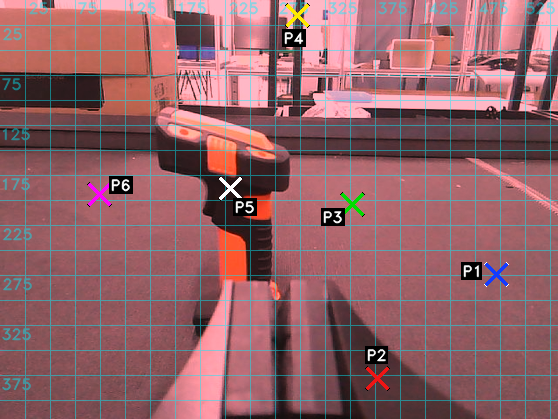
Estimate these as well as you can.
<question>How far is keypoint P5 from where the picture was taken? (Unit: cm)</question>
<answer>33.1</answer>
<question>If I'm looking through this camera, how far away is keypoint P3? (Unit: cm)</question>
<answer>67.6</answer>
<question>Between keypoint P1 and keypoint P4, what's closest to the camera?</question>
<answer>keypoint P1</answer>
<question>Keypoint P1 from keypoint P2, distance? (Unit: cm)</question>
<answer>45.8</answer>
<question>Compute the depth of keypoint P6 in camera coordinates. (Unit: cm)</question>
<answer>70.8</answer>
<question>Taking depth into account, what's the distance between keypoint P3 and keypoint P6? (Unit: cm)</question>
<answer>40.8</answer>
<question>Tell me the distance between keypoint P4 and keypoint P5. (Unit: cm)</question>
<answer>172.7</answer>
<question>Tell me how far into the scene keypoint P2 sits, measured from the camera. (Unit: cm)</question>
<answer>7.8</answer>
